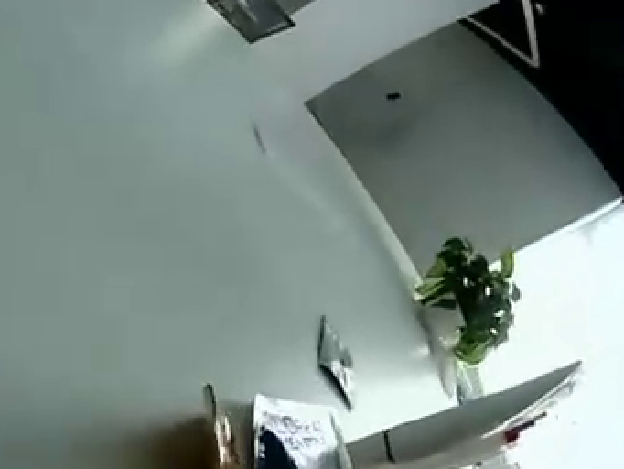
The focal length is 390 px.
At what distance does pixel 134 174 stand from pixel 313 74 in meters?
2.993

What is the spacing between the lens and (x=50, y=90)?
159 mm

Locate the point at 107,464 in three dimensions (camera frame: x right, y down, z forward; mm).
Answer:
(-62, 71, 93)

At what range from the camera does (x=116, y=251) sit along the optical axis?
0.487ft

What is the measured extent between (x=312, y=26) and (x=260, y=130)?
8.366 feet

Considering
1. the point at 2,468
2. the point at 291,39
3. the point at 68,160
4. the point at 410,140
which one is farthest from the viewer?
the point at 410,140

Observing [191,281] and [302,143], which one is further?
[302,143]

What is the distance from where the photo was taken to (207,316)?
18.4 cm

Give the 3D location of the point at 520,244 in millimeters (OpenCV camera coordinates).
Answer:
(1518, -9, 2507)

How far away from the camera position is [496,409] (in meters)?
0.215

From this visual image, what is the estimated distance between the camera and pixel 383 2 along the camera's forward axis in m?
2.532

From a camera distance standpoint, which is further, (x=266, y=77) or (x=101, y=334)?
(x=266, y=77)

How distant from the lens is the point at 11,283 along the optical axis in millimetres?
96

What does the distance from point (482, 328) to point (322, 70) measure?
247.0cm

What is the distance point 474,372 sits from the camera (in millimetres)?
2281

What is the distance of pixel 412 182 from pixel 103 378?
3104mm

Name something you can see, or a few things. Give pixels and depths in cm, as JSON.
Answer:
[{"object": "sachet", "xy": [297, 435], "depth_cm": 19.6}, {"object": "small flat packet", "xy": [333, 361], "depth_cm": 29.8}, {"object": "potted plant", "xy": [469, 288], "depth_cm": 105.0}]

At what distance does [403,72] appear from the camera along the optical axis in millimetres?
3527
